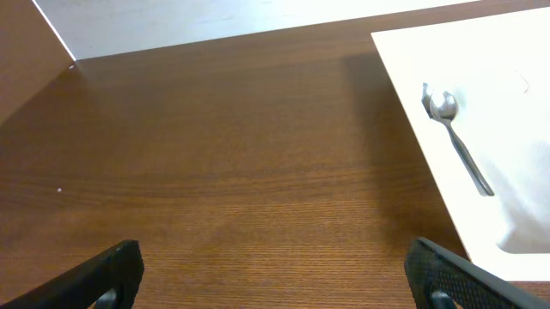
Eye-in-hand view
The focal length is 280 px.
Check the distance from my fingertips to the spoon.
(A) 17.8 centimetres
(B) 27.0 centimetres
B
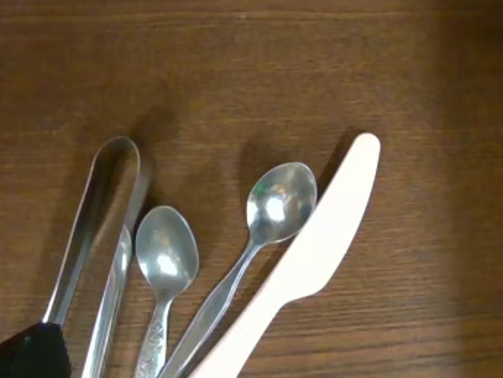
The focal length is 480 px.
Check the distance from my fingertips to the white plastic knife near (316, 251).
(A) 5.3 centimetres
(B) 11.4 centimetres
B
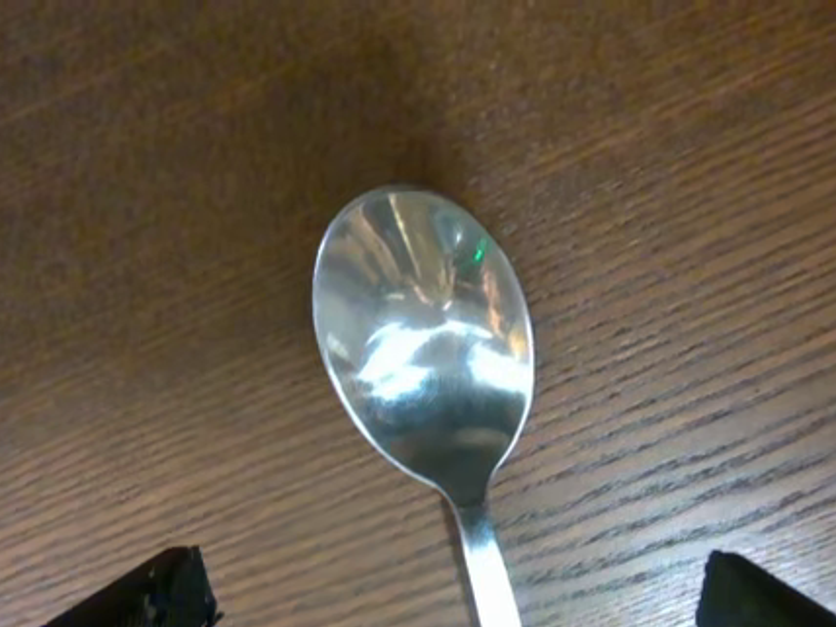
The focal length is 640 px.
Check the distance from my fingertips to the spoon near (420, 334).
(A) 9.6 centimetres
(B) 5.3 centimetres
B
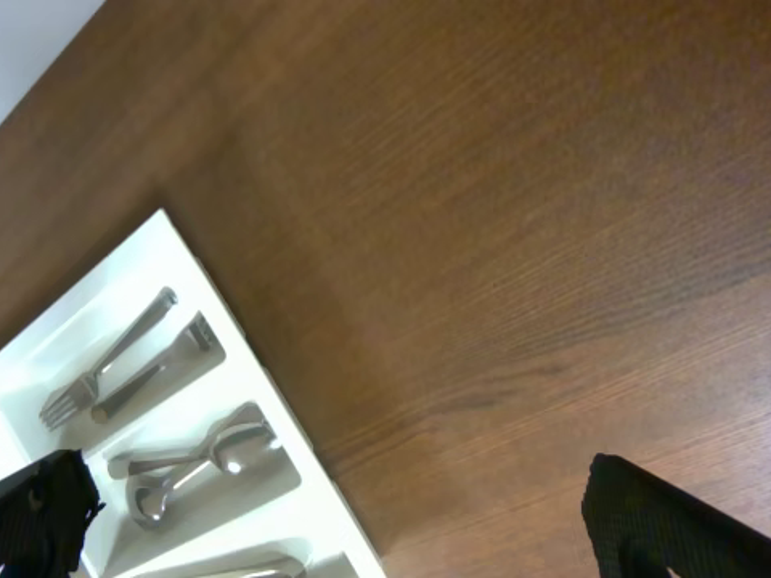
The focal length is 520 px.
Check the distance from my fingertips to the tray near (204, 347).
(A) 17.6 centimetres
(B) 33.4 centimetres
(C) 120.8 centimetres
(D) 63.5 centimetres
B
